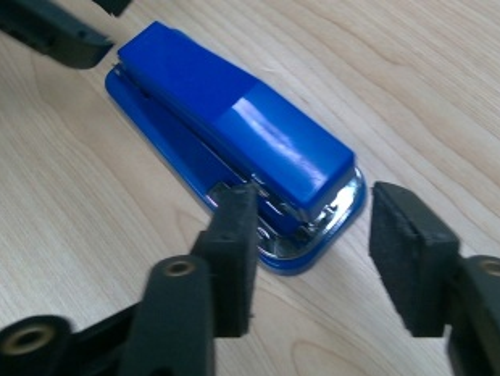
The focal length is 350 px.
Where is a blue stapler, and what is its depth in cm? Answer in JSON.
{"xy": [228, 133], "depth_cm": 8.8}
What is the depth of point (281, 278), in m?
0.148
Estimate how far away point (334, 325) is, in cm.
14.1
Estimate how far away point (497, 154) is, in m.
0.160
